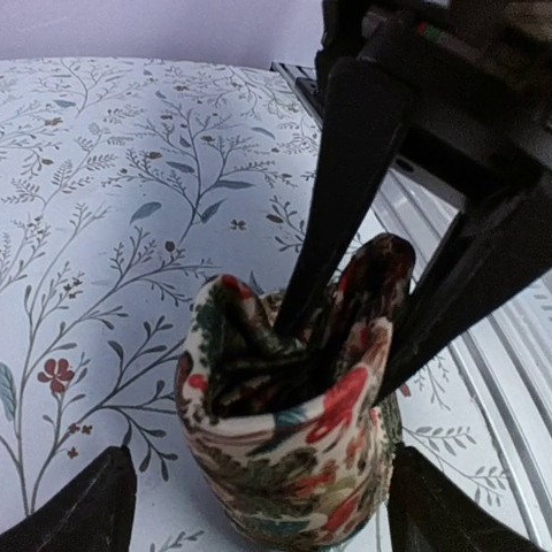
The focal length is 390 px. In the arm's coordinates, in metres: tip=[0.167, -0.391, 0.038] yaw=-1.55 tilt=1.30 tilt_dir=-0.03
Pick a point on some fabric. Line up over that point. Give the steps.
Fabric: pixel (290, 439)
Spot straight below the gripper: (261, 469)
Gap right in the image ~ -0.002 m
Gap up in the image ~ -0.008 m, ignoring height (the point only appears above the landing spot because of the viewpoint)
Image right, in the arm's axes = (cos(yaw), sin(yaw)) = (cos(-1.55), sin(-1.55)) = (0.021, -1.000)
Image up, in the arm's axes = (-sin(yaw), cos(yaw)) = (1.000, 0.021)
Move = gap right * image right + gap up * image up = -0.002 * (0.021, -1.000) + (-0.008) * (1.000, 0.021) = (-0.008, 0.002) m
Goal = tip + move = (0.167, -0.391) + (-0.008, 0.002) = (0.159, -0.389) m
Length of the move = sqrt((-0.008)**2 + 0.002**2) = 0.008 m
Lined up already (within 0.02 m)? 0.008 < 0.02, so yes
